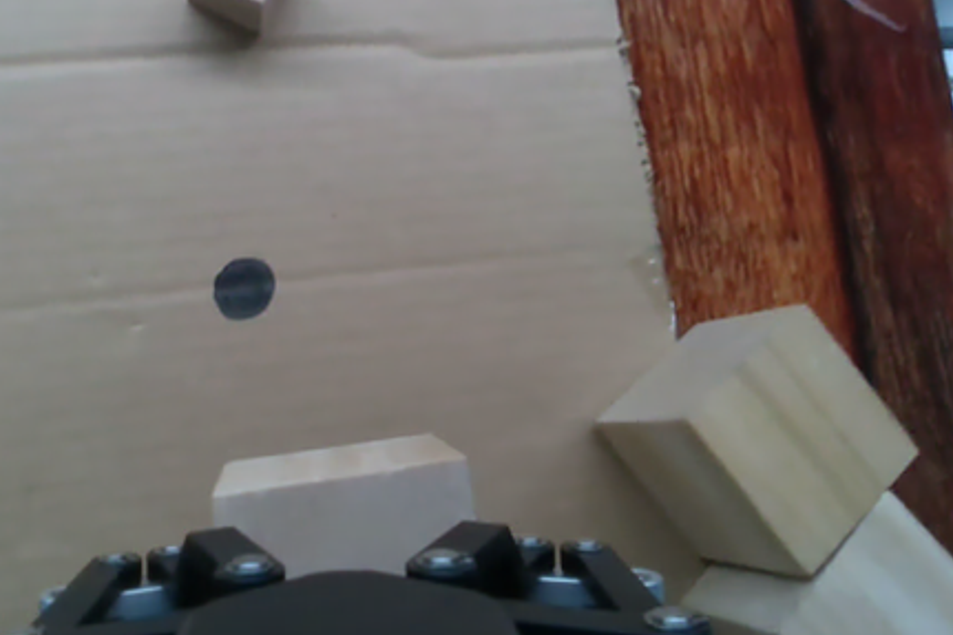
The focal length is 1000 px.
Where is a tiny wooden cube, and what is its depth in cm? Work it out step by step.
Location: (757, 434)
Edges: (680, 342), (842, 538)
Apparent span = √((842 - 680)² + (538 - 342)²) = 254 px
Real span ≈ 8.1 cm
Distance from the camera = focal length · real span / apparent span = 1000 · 8.1 / 254 = 31.9 cm
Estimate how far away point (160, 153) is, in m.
0.355
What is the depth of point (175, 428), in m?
0.340
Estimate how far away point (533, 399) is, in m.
0.357
